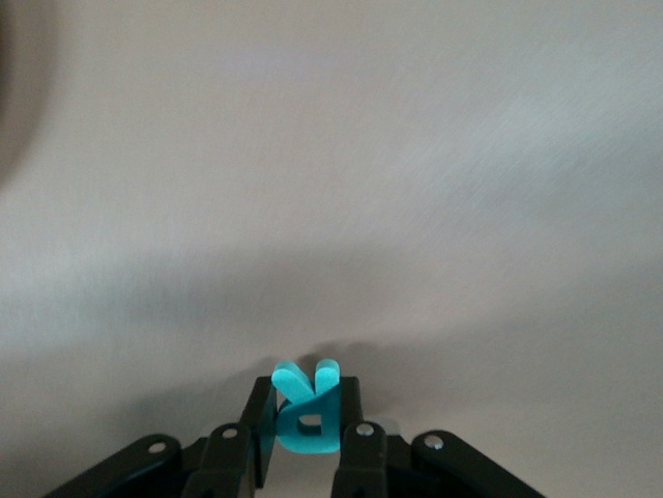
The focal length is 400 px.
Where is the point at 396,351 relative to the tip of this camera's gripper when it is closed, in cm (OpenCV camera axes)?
(3.8, -1.5, 1.3)

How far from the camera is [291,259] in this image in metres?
0.178

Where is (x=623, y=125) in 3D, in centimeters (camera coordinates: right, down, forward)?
(12.1, -5.2, 16.5)

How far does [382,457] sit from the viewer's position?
0.104m

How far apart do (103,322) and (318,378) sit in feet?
0.353

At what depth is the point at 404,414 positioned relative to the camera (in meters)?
0.178

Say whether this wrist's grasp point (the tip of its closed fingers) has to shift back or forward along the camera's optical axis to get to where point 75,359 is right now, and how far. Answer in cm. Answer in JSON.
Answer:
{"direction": "forward", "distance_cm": 2.3}

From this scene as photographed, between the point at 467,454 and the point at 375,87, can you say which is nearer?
the point at 467,454

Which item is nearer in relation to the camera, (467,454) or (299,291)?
(467,454)

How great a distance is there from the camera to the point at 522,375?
0.174 m

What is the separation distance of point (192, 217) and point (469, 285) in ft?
0.414

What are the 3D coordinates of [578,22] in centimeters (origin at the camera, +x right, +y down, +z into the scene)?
(10.1, -9.5, 16.4)

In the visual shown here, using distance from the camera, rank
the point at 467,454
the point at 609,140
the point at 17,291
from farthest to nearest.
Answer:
the point at 17,291, the point at 609,140, the point at 467,454

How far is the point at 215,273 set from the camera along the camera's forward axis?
18.0 centimetres

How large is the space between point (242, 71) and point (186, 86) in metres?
0.026

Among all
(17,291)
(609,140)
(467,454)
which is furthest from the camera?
(17,291)

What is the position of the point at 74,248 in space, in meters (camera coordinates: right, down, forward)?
(-0.120, -0.001, 0.183)

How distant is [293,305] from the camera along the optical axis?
0.179m

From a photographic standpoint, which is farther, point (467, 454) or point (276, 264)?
point (276, 264)

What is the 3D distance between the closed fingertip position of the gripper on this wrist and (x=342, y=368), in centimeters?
2.2

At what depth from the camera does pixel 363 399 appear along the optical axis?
0.586ft

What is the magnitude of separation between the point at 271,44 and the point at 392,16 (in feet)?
0.173

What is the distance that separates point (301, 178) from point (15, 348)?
158 millimetres

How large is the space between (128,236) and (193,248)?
1.20 inches

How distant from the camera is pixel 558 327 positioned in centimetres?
17.2

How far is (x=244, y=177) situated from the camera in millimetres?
177

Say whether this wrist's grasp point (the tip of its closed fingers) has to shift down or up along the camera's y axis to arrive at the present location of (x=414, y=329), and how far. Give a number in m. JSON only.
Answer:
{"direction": "up", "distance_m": 0.025}
